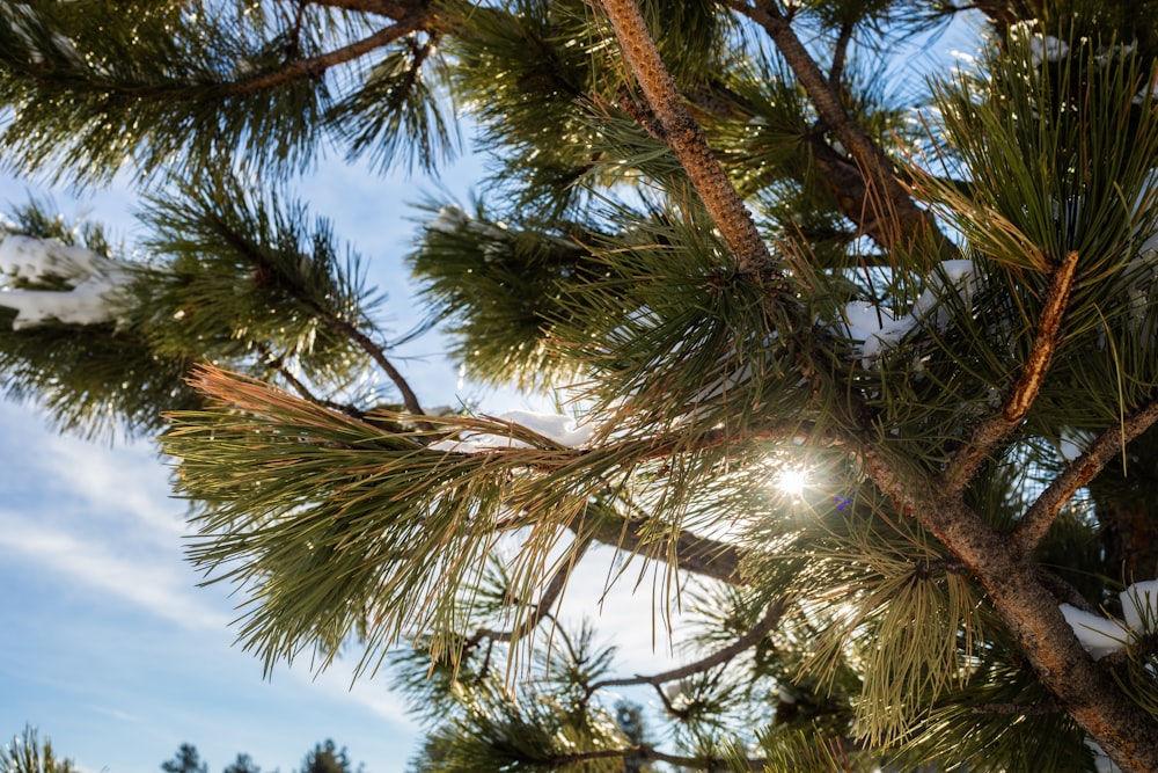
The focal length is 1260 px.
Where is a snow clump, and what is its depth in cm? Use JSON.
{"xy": [523, 421], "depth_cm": 101.0}
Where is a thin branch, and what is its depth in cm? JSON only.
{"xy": [1021, 386], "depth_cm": 91.5}
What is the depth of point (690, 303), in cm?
94.4
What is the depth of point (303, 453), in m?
0.942
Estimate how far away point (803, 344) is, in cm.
96.0
